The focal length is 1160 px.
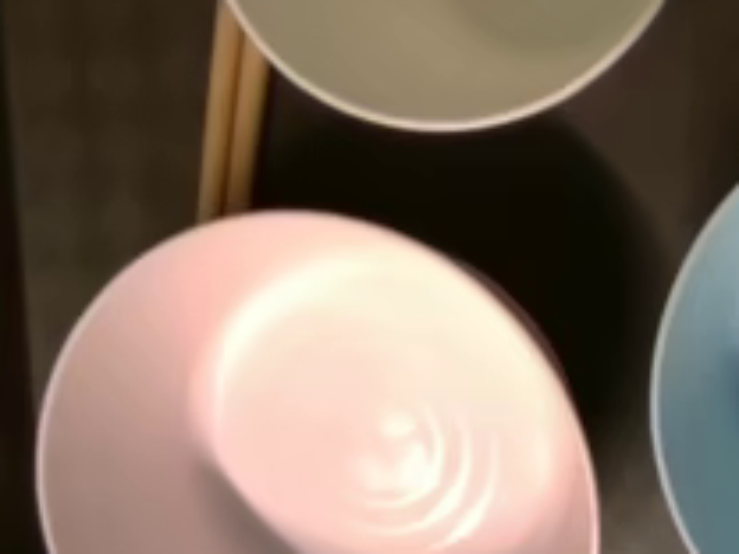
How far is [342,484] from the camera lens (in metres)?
0.281

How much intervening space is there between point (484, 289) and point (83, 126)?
0.124 metres

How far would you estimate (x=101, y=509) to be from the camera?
264mm

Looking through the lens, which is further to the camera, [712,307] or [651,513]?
[651,513]

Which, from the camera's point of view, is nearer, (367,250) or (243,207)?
(367,250)

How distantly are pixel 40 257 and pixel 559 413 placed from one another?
14.5cm

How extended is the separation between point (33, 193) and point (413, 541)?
0.127 metres

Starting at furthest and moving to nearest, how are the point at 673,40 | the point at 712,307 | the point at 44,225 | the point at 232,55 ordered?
the point at 44,225, the point at 232,55, the point at 673,40, the point at 712,307

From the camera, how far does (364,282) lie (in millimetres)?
261

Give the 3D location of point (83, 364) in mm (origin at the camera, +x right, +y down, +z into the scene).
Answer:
(-58, 18, 253)

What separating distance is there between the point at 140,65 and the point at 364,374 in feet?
0.298

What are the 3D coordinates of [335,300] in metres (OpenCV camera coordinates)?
(-0.007, 0.005, 0.268)

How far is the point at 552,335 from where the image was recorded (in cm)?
26.1

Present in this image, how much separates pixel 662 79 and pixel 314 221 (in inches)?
3.24

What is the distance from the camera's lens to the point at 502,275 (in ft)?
0.863

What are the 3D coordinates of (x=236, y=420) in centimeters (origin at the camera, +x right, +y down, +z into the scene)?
(-3.1, 3.4, 28.6)

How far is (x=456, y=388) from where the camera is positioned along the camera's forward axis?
0.264 m

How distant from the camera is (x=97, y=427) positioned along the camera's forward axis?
26.3 cm

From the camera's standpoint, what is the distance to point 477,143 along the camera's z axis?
0.855 ft

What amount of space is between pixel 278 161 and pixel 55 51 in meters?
0.062

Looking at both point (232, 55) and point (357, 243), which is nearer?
point (357, 243)

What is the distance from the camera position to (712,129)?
0.242 m

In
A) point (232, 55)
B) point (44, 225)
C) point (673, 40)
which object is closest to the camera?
point (673, 40)
